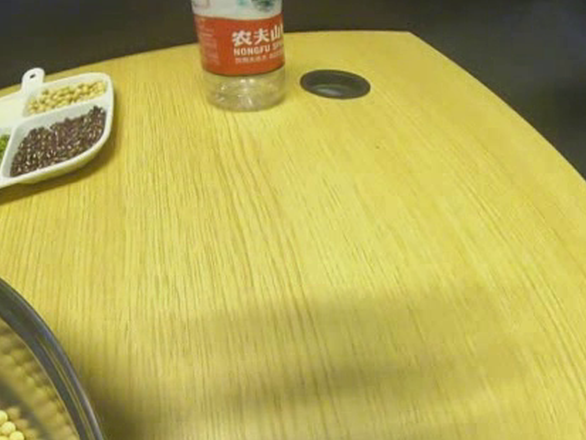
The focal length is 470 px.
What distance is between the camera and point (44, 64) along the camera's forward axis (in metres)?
0.417

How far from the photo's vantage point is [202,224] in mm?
240

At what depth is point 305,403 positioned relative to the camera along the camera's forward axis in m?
0.165

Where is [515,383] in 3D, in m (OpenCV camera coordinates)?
(0.102, 0.072, 0.173)

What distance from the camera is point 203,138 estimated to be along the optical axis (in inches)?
12.01

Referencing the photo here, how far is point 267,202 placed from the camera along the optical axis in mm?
253

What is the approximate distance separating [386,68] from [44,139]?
0.296m

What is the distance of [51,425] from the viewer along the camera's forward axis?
131 mm

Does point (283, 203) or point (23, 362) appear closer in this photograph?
point (23, 362)

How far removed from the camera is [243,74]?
0.307 meters

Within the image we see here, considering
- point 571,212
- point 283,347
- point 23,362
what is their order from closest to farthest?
point 23,362, point 283,347, point 571,212

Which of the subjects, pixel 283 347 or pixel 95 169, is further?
pixel 95 169

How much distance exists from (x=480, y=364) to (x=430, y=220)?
0.311ft

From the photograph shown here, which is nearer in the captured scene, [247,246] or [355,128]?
[247,246]

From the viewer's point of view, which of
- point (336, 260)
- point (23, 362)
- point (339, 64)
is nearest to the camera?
point (23, 362)

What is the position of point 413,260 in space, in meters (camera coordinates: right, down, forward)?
(0.061, 0.020, 0.224)

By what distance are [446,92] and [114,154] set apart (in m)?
0.273

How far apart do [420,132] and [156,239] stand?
0.659ft

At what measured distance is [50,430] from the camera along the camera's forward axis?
5.16 inches

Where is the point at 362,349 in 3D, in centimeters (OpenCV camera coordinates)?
(3.1, 6.0, 18.4)

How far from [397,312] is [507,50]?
442 millimetres

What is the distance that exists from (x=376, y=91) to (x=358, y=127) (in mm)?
68

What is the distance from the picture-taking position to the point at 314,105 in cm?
33.8
